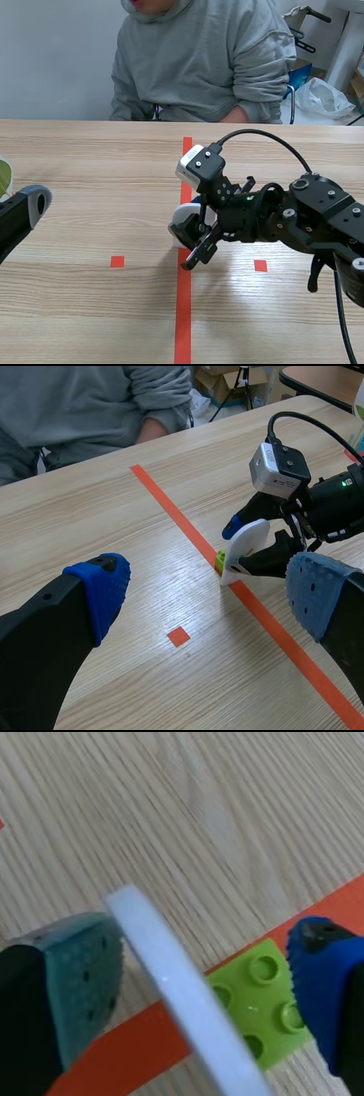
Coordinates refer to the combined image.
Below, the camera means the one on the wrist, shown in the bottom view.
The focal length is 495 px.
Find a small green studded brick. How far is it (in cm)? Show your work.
Pixel: (262, 999)
Edge pixels: (238, 956), (294, 1049)
Apparent span = sqrt((294 - 238)^2 + (1049 - 956)^2) = 109 px
Actual span: about 3.4 cm
Depth = focal length * actual span / apparent span = 495 * 3.4 / 109 = 15.4 cm
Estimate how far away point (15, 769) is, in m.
0.182
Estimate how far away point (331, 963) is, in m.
0.113
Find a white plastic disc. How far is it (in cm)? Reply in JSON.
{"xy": [206, 1038], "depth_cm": 7.3}
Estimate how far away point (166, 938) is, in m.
0.078
